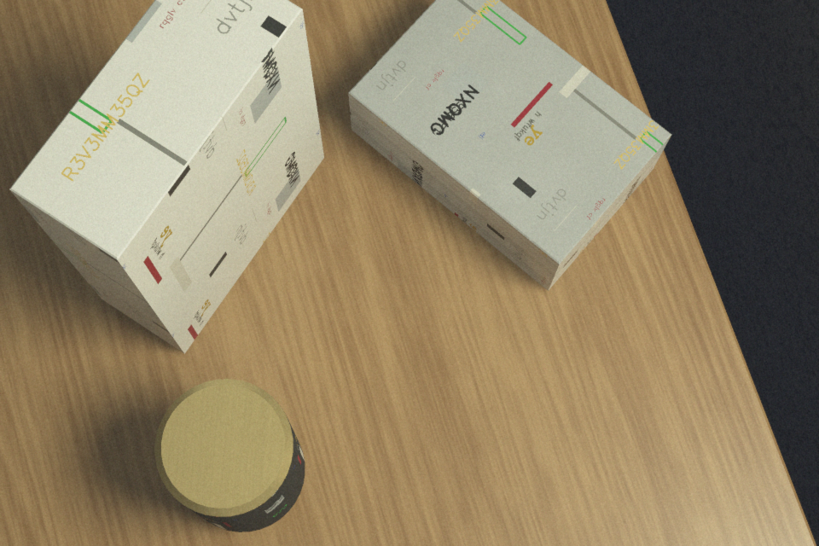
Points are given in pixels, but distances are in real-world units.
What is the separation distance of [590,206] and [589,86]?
77mm

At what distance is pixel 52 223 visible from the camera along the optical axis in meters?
0.68

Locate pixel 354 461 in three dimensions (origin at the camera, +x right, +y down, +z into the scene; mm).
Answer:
(-34, 115, 849)

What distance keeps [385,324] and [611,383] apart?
0.14 m

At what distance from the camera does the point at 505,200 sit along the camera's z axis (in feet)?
2.71

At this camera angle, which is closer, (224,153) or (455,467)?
(224,153)

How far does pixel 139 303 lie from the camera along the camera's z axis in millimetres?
765

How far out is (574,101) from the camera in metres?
0.84

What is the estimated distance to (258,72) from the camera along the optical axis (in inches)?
26.96

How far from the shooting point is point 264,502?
29.06 inches

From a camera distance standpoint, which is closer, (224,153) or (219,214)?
(224,153)

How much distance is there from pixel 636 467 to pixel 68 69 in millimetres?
446

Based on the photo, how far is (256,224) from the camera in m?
0.84

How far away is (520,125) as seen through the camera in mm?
838

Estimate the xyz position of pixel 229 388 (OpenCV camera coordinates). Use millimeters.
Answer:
(-97, 62, 749)

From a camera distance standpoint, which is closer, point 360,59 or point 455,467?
point 455,467

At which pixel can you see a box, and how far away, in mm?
(506,131), 837 mm

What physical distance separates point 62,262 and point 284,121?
200 millimetres
